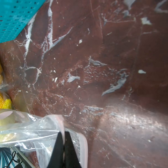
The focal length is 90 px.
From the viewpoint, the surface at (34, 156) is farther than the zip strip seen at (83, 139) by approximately 17.3 cm.
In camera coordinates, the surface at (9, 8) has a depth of 10.6 cm.
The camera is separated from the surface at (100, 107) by 13.7 cm.
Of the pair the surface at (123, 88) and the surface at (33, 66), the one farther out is the surface at (33, 66).
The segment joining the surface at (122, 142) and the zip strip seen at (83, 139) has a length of 6.3 cm.
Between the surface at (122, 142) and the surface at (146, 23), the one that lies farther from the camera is the surface at (122, 142).
